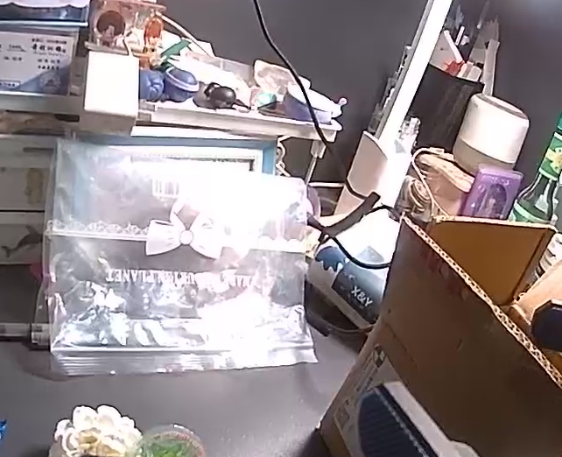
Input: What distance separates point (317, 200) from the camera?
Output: 0.588 m
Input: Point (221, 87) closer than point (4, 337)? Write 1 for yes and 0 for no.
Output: 0
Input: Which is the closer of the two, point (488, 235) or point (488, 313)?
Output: point (488, 313)
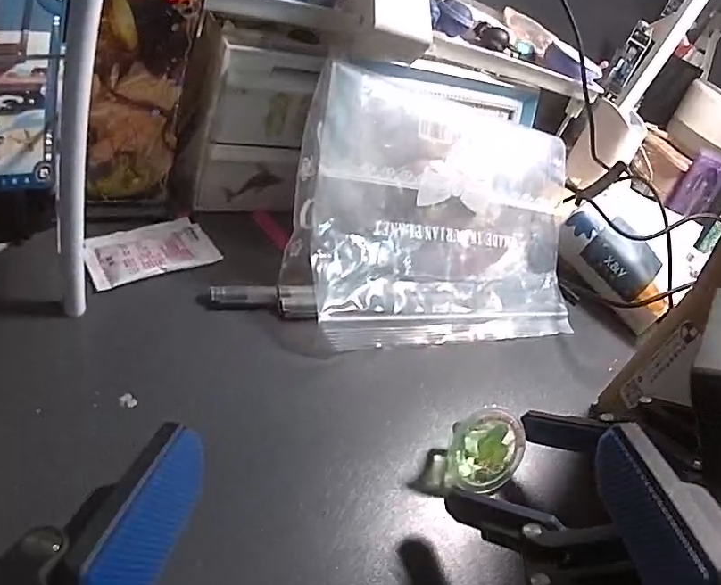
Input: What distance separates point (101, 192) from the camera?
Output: 0.331 m
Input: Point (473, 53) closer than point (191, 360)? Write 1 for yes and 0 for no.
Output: 0
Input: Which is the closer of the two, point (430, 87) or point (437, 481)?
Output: point (437, 481)
